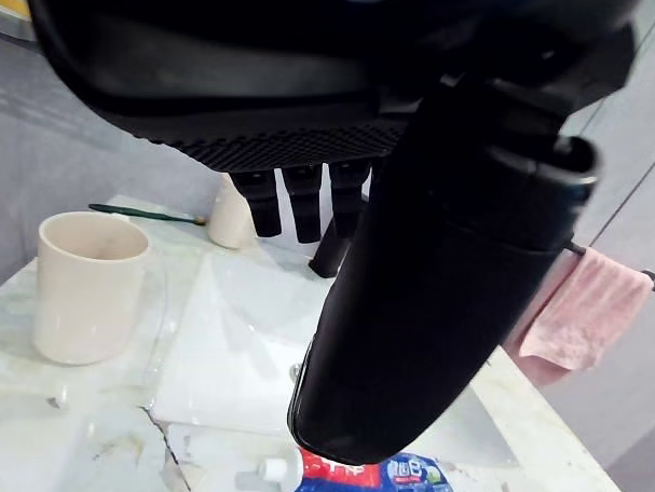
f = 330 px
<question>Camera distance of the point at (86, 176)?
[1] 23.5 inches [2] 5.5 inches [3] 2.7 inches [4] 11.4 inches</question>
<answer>1</answer>
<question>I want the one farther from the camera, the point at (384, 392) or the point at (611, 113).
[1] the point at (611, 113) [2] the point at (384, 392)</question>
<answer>1</answer>
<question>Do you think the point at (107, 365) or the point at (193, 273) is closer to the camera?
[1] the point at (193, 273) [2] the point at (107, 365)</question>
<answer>2</answer>
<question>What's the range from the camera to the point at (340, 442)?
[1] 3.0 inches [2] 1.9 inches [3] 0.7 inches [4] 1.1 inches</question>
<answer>1</answer>
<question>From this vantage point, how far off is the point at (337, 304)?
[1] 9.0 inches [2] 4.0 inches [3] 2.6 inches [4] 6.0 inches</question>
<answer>3</answer>
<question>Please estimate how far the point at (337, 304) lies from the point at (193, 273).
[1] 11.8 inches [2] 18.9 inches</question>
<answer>2</answer>
